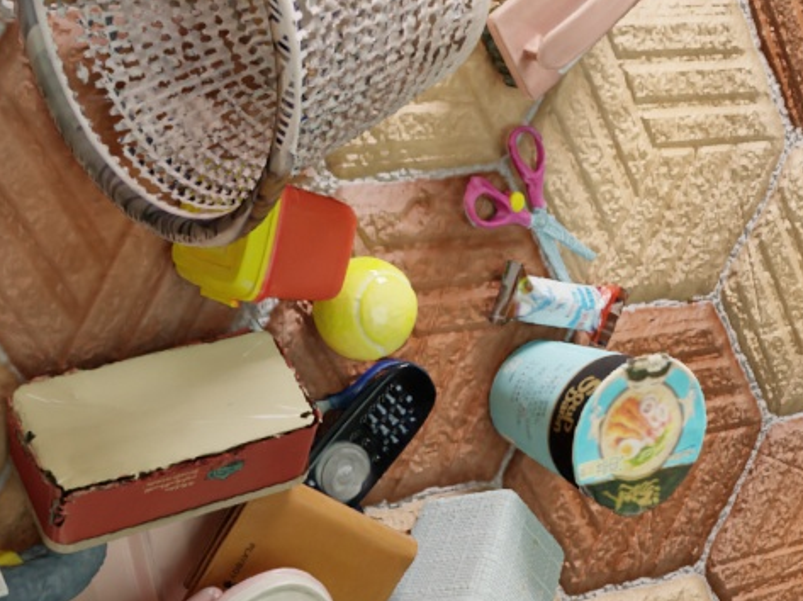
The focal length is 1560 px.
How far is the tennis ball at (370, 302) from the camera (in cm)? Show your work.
Opposite edges: (402, 270), (335, 352)
Real size ≈ 6.6 cm
Apparent size = √((402 - 335)² + (352 - 270)²) = 106 px
Depth = focal length × real size / apparent size = 1560 × 6.6 / 106 = 97.1 cm
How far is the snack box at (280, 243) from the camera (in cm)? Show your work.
Opposite edges: (171, 250), (355, 241)
Real size ≈ 10.8 cm
Apparent size = √((355 - 171)² + (250 - 241)²) = 184 px
Depth = focal length × real size / apparent size = 1560 × 10.8 / 184 = 91.6 cm
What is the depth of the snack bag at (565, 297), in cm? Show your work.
Opposite edges: (499, 290), (618, 318)
Real size ≈ 8.4 cm
Apparent size = √((618 - 499)² + (318 - 290)²) = 122 px
Depth = focal length × real size / apparent size = 1560 × 8.4 / 122 = 107.4 cm
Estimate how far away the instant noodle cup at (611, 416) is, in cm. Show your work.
Opposite edges: (491, 419), (707, 419)
Real size ≈ 14.7 cm
Apparent size = 707 - 491 = 216 px
Depth = focal length × real size / apparent size = 1560 × 14.7 / 216 = 106.2 cm
